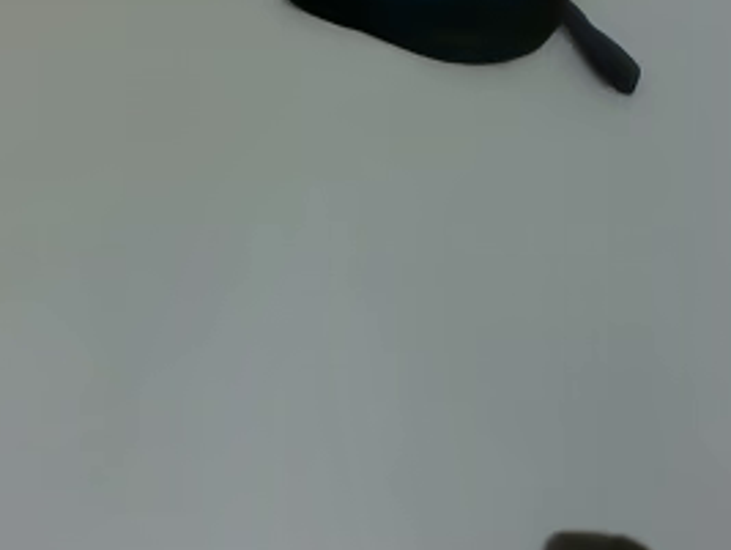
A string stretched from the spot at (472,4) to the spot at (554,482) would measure 0.176 m.
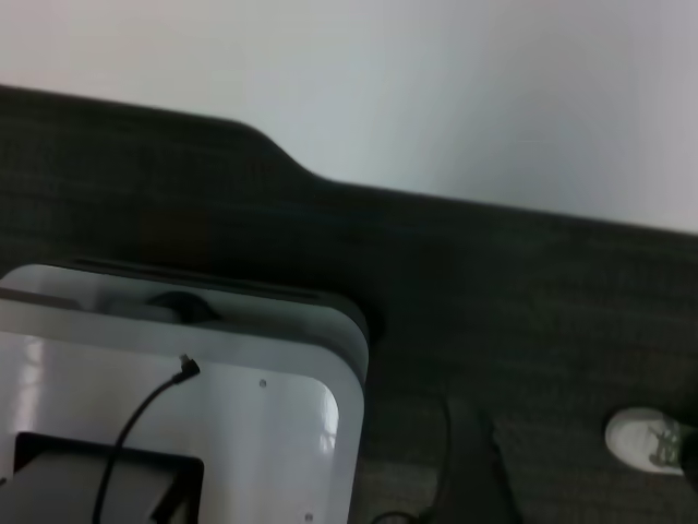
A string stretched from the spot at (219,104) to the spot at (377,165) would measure 0.093 m.
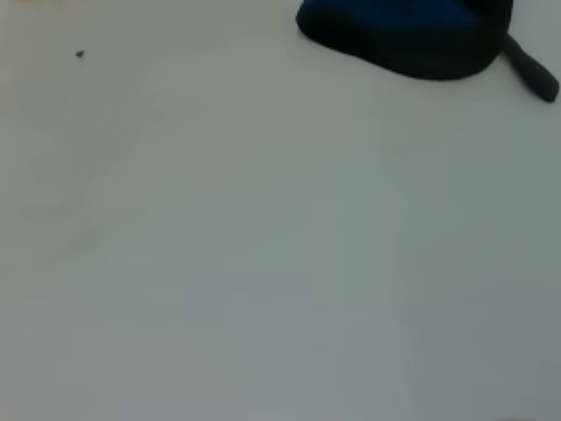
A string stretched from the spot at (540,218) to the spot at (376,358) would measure 0.100 m.
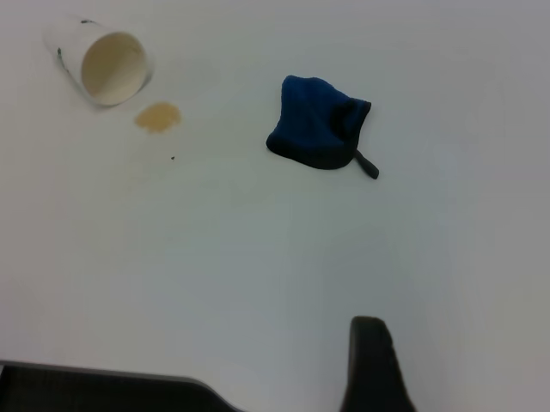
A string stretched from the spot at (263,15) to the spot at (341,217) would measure 0.328 m.
